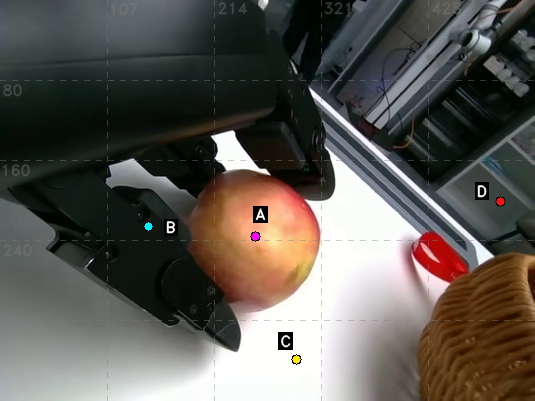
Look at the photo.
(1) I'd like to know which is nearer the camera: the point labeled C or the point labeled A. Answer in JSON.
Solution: {"result": "point labeled A"}
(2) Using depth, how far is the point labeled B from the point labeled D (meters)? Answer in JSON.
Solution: {"result_m": 3.698}
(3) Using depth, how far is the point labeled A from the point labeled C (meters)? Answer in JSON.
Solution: {"result_m": 0.089}
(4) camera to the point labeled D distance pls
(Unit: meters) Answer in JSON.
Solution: {"result_m": 3.081}
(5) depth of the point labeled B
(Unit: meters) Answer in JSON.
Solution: {"result_m": 0.088}
